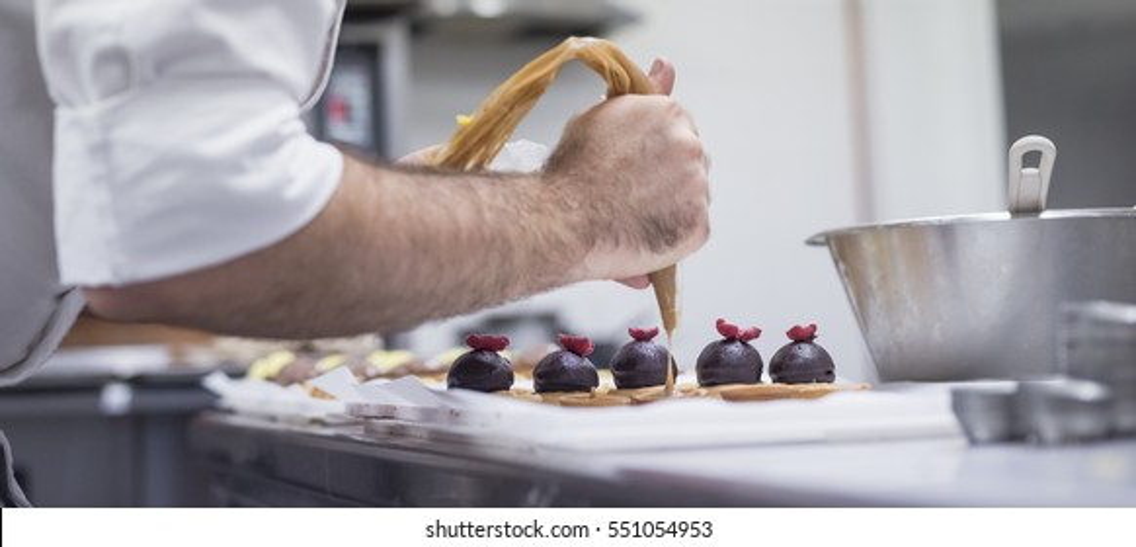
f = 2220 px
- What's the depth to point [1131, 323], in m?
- Its depth is about 0.963m.
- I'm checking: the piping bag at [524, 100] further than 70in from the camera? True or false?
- false
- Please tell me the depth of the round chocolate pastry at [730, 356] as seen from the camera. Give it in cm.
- 129.6cm.
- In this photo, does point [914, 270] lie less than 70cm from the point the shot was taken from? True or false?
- false
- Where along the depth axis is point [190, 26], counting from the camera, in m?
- 1.038m from the camera.
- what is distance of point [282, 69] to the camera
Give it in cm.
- About 107.5cm from the camera.
